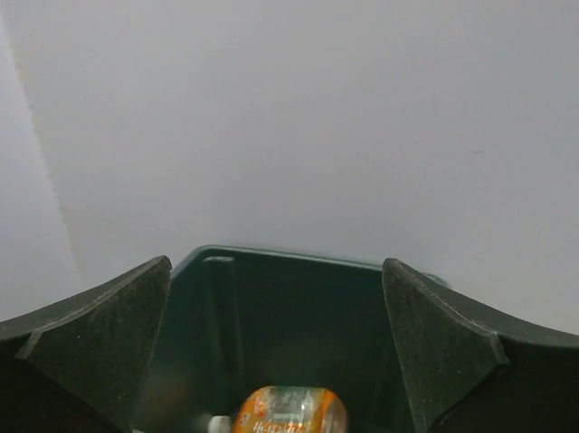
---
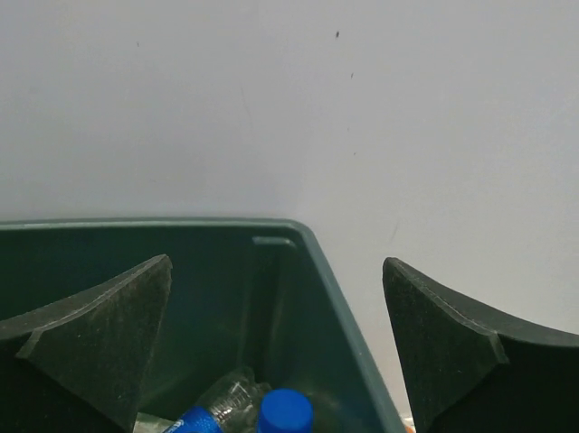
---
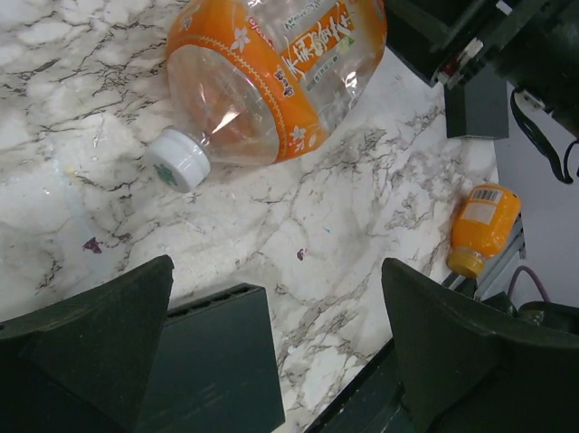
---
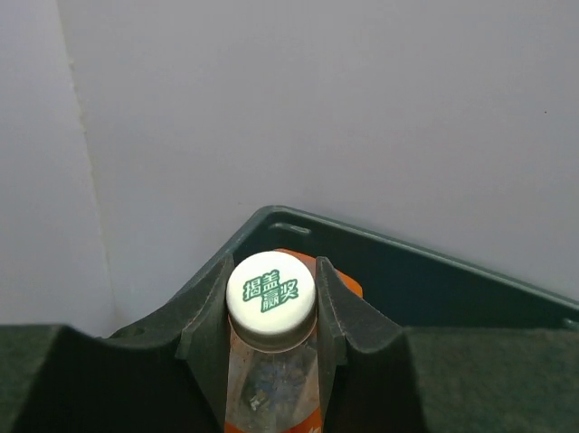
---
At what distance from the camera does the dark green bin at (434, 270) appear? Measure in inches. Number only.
11.8
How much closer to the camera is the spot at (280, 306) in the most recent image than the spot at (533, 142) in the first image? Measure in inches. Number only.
9.4
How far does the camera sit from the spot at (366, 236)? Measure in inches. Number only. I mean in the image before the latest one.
13.7
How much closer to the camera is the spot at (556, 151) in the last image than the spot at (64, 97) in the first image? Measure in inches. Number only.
8.3
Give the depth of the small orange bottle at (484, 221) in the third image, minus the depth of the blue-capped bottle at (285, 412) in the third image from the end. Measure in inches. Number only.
9.0
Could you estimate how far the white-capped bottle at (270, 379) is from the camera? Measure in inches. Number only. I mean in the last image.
4.7
